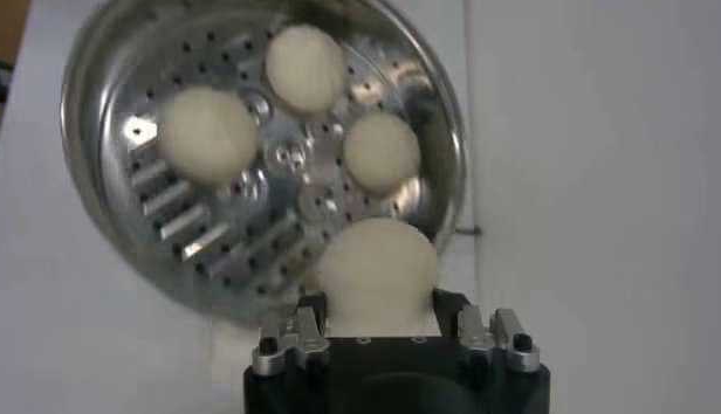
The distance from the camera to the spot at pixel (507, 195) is 56.5 centimeters.
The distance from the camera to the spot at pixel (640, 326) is 38.3 centimeters.
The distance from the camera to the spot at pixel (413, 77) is 37.0 centimeters.
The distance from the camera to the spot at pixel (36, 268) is 38.6 centimeters.
